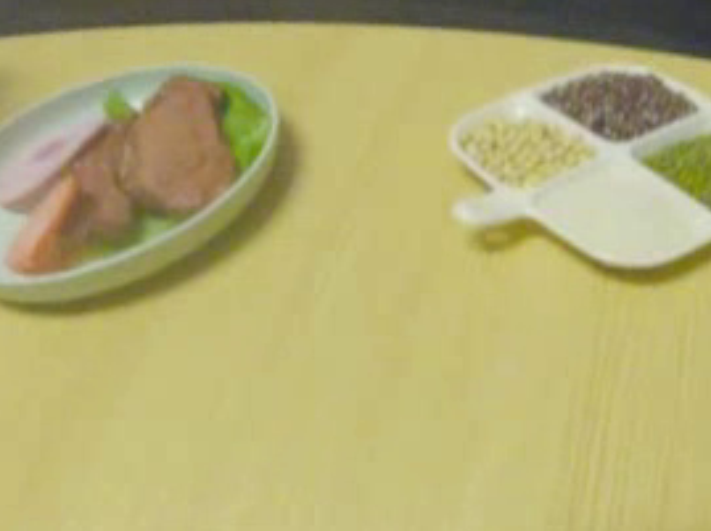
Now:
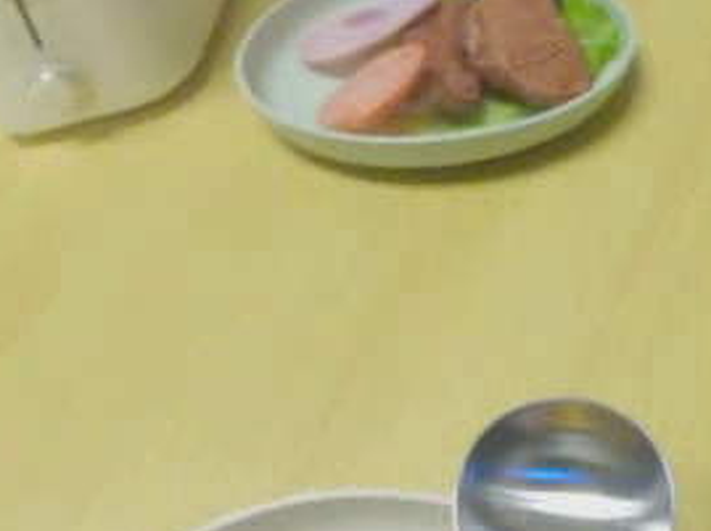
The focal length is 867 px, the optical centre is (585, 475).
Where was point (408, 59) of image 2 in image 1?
[64, 193]
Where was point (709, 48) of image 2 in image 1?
[370, 122]
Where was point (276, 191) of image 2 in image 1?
out of view
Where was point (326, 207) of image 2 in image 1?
[7, 344]
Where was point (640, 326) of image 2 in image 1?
[266, 419]
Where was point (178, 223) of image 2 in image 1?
out of view
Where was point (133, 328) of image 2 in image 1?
out of view
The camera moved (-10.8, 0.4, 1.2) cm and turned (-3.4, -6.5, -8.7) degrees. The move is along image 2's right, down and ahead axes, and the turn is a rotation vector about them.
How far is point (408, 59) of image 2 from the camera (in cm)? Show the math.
In image 1: (64, 193)
Lens distortion: too large to triangulate
Depth by eye ≈ 36.7 cm
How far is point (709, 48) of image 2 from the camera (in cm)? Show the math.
In image 1: (370, 122)
Lens distortion: too large to triangulate
Depth by eye ≈ 43.3 cm
